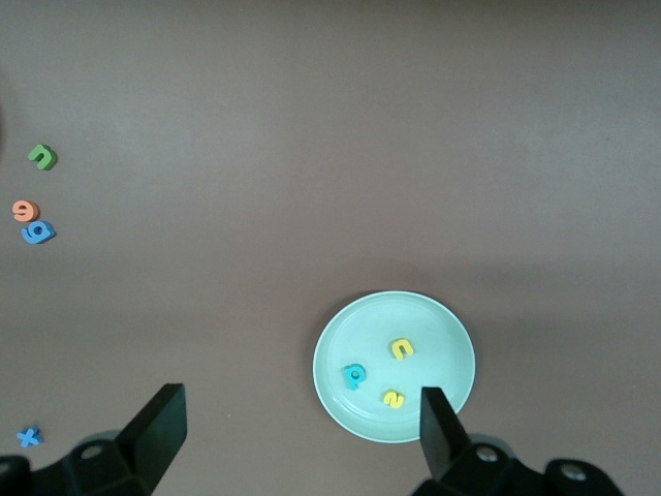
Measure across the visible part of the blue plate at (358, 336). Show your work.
Real span: about 19.7 cm
Edges: (327, 409), (458, 320)
Span in the image = sqrt((458 - 327)^2 + (409 - 320)^2) = 158 px
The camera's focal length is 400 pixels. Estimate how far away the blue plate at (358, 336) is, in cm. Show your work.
Depth = focal length * real span / span in the image = 400 * 19.7 / 158 = 49.9 cm
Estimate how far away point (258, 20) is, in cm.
45.3
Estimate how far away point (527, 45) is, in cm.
45.1
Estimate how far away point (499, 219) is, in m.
0.481
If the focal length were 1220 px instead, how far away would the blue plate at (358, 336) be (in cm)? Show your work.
Depth = focal length * real span / span in the image = 1220 * 19.7 / 158 = 152.1 cm
